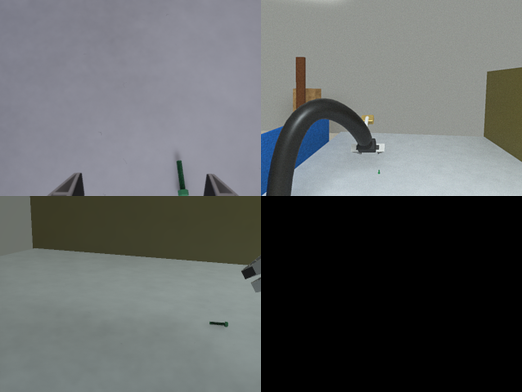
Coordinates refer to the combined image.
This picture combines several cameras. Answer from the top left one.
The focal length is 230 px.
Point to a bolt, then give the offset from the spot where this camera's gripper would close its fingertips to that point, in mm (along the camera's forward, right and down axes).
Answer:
(181, 180), offset (95, 43, 32)

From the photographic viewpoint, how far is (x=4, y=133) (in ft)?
0.895

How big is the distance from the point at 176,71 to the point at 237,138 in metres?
0.117

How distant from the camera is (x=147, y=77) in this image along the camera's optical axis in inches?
12.38

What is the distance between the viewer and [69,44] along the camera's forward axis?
1.140 feet

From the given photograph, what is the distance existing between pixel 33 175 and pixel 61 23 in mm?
232

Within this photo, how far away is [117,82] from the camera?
1.018ft

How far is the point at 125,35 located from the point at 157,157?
0.193 m

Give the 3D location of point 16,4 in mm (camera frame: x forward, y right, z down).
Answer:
(396, -184, -153)

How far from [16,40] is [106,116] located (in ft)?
0.605

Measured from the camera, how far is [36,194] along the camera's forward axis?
237mm

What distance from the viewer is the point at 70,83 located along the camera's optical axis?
310 millimetres

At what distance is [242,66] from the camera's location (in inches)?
12.81

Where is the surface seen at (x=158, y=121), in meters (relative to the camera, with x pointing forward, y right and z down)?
(0.279, 0.034, 0.028)

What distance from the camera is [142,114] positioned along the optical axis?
28.5 centimetres
